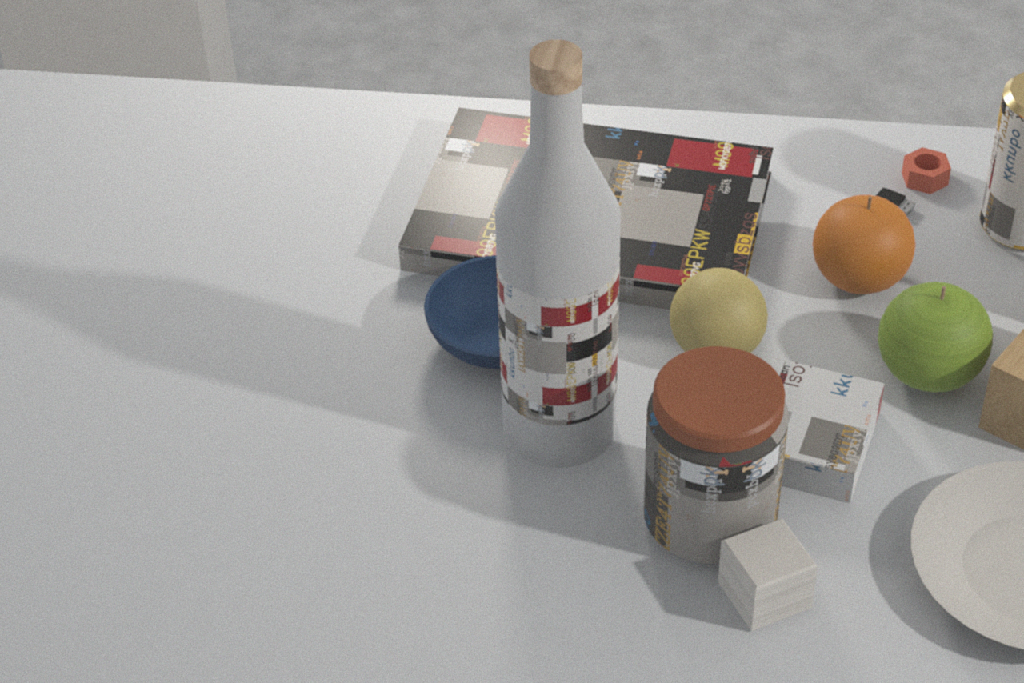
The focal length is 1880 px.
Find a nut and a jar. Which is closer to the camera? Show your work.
Nut: pixel (926, 170), depth ≈ 142.3 cm
Jar: pixel (713, 450), depth ≈ 110.0 cm
Depths: 110.0 < 142.3
Closer: jar
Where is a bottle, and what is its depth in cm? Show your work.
Location: (558, 278)
Opposite edges: (496, 253), (619, 253)
Apparent size = 619 − 496 = 123 px
True size ≈ 7.4 cm
Depth = focal length × true size ÷ apparent size = 1880 × 7.4 ÷ 123 = 113.1 cm
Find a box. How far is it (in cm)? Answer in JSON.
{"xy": [827, 429], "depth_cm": 121.6}
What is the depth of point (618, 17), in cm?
327.6
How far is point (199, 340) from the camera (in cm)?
133.2
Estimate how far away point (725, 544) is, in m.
1.131
